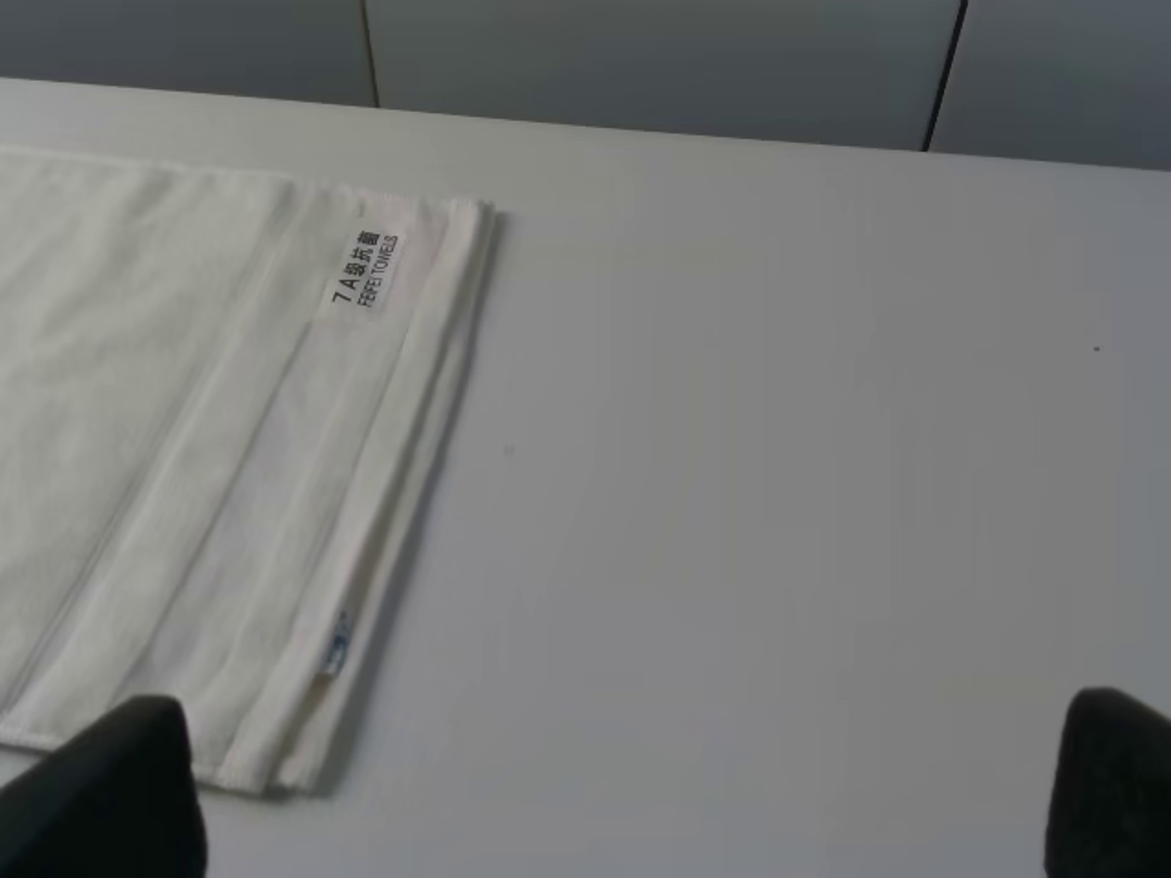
Using the camera axes x right, y down, z forward, what are the x, y, z coordinates of the small tag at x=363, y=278 in cm?
[-11.0, -8.0, 54.6]

